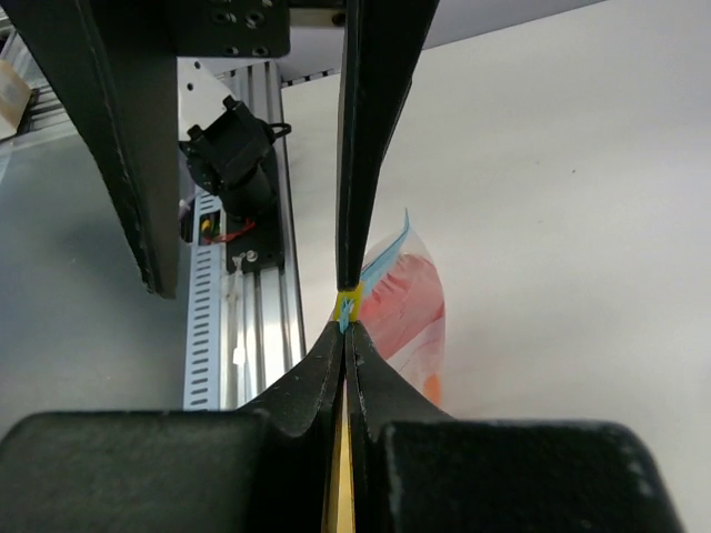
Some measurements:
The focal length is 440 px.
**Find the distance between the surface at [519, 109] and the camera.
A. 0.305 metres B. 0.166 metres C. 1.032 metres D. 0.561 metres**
D

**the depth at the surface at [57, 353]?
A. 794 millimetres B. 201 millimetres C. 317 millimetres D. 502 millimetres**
D

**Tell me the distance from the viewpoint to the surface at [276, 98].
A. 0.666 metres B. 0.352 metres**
A

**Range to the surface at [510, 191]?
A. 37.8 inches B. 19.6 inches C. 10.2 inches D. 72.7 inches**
B

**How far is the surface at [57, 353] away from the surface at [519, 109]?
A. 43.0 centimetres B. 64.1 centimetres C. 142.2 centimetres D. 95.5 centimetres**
B

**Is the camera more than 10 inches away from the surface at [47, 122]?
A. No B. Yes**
B

